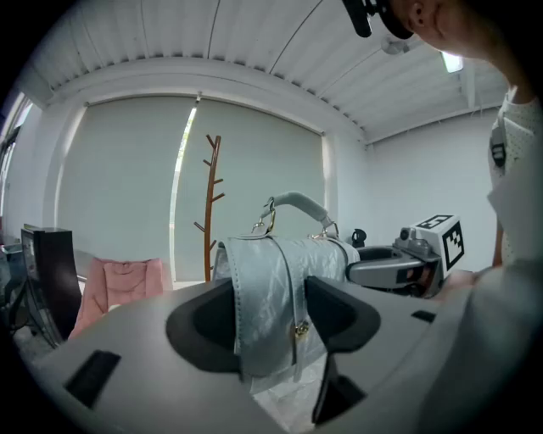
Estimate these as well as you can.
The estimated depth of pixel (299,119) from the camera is 148.4 centimeters.
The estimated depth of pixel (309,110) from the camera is 137.4 centimeters.
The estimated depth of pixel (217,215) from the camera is 113.8 centimeters.
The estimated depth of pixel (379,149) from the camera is 176.5 centimeters.
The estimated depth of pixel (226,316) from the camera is 6.5 centimeters.
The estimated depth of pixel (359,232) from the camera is 142.3 centimeters.
